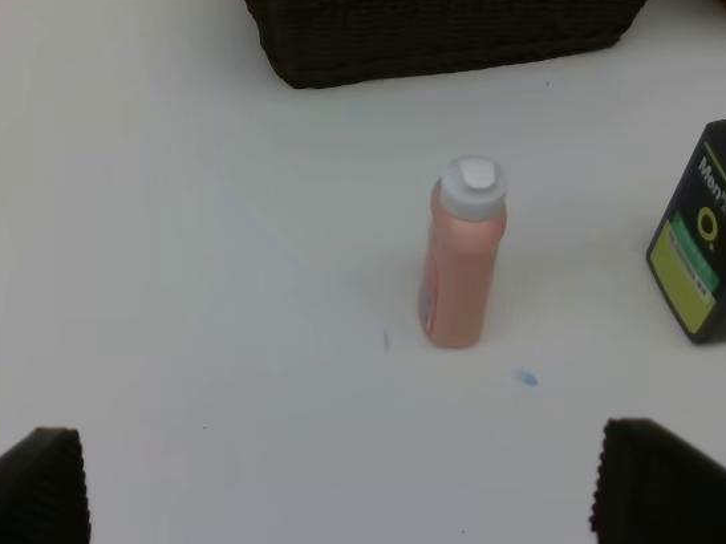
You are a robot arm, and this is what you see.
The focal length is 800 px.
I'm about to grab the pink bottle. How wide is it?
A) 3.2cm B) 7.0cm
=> A
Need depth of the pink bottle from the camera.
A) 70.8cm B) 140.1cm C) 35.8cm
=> C
